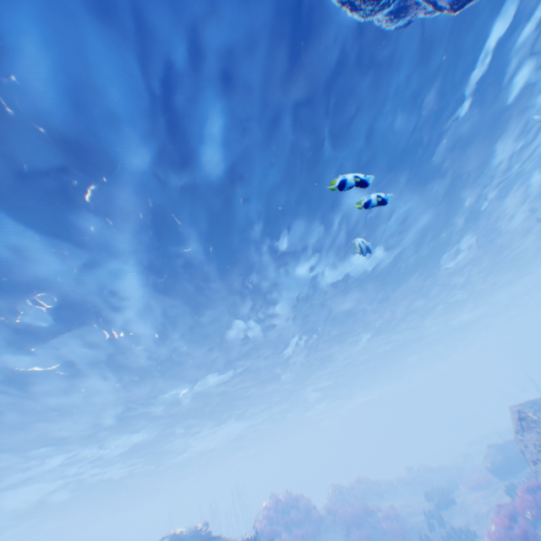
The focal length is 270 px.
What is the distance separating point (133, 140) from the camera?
7531 millimetres

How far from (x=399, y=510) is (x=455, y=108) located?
24.1 metres

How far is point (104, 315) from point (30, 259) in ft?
12.9

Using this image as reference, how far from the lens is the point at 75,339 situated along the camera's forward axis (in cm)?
1248

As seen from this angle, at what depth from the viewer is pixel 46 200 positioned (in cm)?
784

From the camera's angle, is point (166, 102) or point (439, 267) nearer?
point (166, 102)

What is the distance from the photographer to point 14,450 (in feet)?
59.8

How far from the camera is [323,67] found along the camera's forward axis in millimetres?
7910

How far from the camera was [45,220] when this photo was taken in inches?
323

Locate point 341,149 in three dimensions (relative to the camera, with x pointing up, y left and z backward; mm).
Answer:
(4565, -2656, -10180)

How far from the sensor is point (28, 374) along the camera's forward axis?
13.0 metres

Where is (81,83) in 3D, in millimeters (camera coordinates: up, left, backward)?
(4361, 4401, -6301)

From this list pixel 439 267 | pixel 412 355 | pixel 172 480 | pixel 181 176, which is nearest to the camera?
pixel 181 176

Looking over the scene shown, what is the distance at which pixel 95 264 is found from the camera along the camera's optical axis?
32.7 ft

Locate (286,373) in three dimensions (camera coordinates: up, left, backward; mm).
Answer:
(-10240, -1643, -26969)

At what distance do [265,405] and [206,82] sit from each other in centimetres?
3352

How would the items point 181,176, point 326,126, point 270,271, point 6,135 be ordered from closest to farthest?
point 6,135 < point 181,176 < point 326,126 < point 270,271

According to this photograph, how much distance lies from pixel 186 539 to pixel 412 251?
1918cm

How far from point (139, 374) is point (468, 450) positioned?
4032 centimetres

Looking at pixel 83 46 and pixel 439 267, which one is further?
pixel 439 267

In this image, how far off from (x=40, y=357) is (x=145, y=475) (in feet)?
114

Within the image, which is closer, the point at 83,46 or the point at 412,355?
the point at 83,46

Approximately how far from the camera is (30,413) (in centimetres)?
1563
